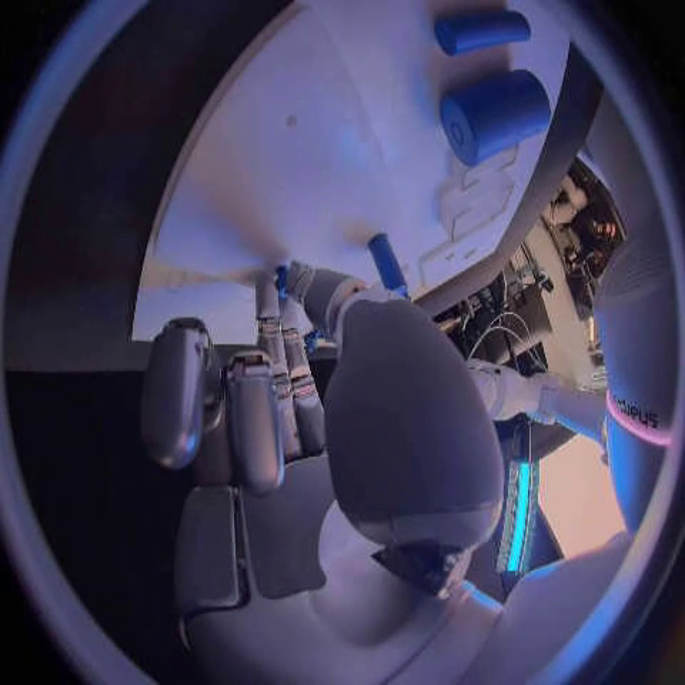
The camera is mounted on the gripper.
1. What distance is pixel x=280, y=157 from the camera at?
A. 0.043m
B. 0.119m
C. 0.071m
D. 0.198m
C
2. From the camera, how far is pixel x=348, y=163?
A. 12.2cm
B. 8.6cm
B
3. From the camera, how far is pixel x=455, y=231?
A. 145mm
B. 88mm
A
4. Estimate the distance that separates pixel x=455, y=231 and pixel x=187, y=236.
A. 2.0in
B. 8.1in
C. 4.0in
B
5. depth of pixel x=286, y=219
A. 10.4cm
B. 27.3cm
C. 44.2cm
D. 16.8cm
A
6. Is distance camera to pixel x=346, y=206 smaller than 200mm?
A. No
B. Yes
B
